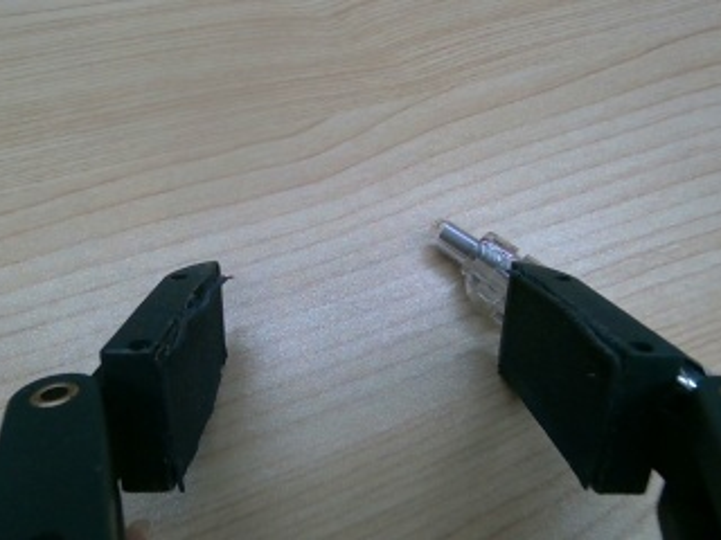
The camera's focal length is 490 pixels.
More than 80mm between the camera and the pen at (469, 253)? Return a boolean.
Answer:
True
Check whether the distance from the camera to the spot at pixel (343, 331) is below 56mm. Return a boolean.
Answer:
False
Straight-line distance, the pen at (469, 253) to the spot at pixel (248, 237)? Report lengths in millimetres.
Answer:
Straight-line distance, the pen at (469, 253) to the spot at pixel (248, 237): 53mm.
